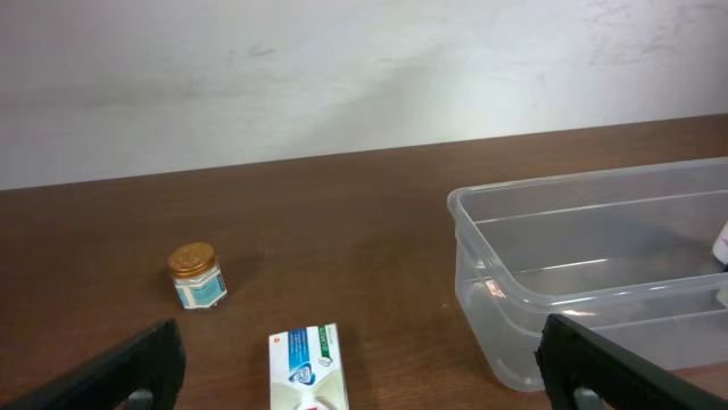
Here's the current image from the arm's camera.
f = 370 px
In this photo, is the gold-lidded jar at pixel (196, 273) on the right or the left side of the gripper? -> left
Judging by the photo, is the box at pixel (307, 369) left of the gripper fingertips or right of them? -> left
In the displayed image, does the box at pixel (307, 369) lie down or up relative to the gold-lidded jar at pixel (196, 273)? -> down
